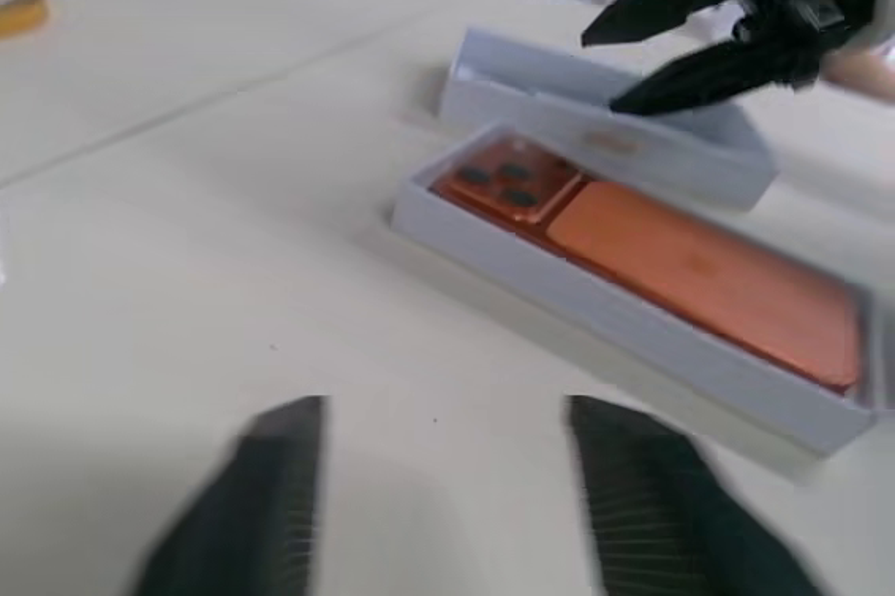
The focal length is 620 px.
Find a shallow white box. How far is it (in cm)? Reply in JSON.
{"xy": [707, 154], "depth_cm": 30.2}
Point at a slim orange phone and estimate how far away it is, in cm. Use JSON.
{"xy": [753, 296], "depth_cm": 22.3}
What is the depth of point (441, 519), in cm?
13.6
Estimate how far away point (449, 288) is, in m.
0.218
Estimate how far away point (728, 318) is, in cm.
20.8
